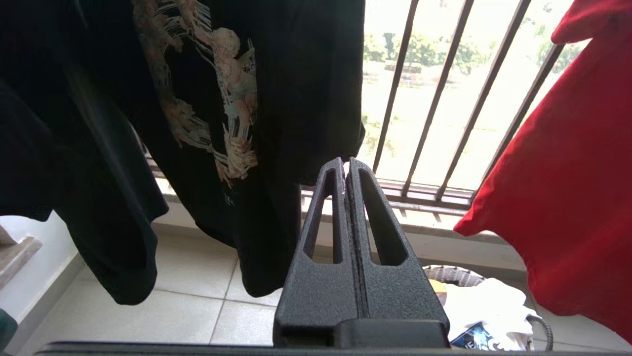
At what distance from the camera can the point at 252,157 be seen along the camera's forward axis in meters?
0.354

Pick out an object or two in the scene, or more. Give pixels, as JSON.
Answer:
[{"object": "black shirt", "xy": [222, 99]}, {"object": "laundry basket", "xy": [447, 275]}]
